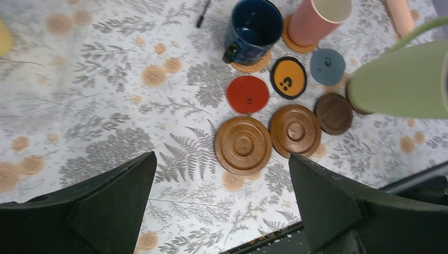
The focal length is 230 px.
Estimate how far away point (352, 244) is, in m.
0.077
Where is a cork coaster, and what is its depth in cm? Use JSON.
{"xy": [255, 67], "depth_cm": 45.1}
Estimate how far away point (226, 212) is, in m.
0.406
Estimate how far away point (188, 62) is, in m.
0.430
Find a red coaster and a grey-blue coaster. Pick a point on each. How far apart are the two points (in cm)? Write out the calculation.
Red coaster: pixel (248, 92), depth: about 44.3 cm
Grey-blue coaster: pixel (327, 64), depth: about 49.1 cm
Gap across the image: about 19.0 cm
Depth gap = 49.1 - 44.3 = 4.8 cm
Total distance = sqrt(gap across the image^2 + depth gap^2) = sqrt(19.0^2 + 4.8^2) = 19.6 cm
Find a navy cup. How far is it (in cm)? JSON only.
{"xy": [255, 24], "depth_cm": 42.5}
